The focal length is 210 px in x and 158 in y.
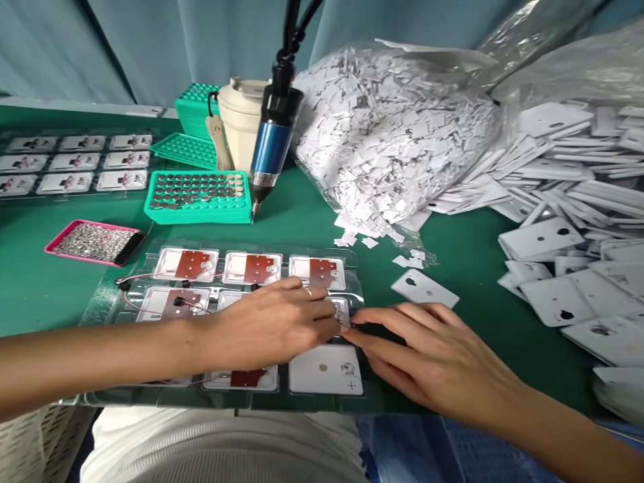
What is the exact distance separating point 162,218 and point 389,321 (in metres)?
0.29

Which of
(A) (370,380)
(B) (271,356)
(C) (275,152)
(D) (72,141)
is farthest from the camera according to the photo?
(D) (72,141)

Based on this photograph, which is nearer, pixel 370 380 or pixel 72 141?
pixel 370 380

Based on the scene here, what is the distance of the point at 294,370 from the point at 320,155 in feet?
1.16

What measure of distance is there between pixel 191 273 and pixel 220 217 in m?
0.10

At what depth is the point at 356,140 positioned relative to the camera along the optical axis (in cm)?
30.3

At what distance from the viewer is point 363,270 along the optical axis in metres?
0.31

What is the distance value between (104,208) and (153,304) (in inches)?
8.19

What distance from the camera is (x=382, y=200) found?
344 millimetres

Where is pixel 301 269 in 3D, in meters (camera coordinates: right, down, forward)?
(-0.027, 0.048, 0.274)

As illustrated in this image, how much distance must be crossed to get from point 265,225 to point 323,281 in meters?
0.13

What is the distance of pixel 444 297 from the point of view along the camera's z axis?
31.7 cm

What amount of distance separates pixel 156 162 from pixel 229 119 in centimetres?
17.5

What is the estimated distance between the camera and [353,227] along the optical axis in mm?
345

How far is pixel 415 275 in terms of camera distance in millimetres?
325

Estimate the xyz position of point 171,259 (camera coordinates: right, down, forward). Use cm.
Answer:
(-18.1, 3.0, 22.0)

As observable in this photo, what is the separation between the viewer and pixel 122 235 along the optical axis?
0.712ft

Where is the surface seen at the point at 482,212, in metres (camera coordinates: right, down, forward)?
(0.263, -0.066, 0.458)

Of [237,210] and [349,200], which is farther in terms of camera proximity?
[349,200]

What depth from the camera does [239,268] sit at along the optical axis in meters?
0.24

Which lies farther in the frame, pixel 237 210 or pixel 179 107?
pixel 179 107

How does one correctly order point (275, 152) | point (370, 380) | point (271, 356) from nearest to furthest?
1. point (271, 356)
2. point (275, 152)
3. point (370, 380)

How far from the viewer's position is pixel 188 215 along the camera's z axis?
0.24m
